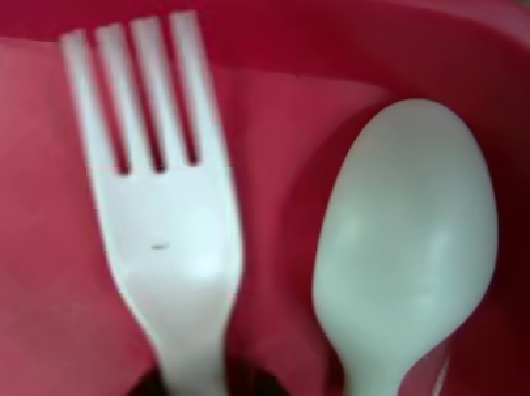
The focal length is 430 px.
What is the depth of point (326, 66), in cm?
7.0
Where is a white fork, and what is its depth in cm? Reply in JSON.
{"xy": [166, 248], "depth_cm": 7.8}
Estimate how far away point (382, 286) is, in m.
0.07
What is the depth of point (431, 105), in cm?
7.2
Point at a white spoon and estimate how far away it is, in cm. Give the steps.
Pixel: (402, 248)
Edges: (314, 264), (475, 306)
Apparent size = √((475 − 314)² + (306 − 264)²) = 166 px
Real size ≈ 3.0 cm
Distance from the camera = focal length × real size / apparent size = 430 × 3.0 / 166 = 7.8 cm
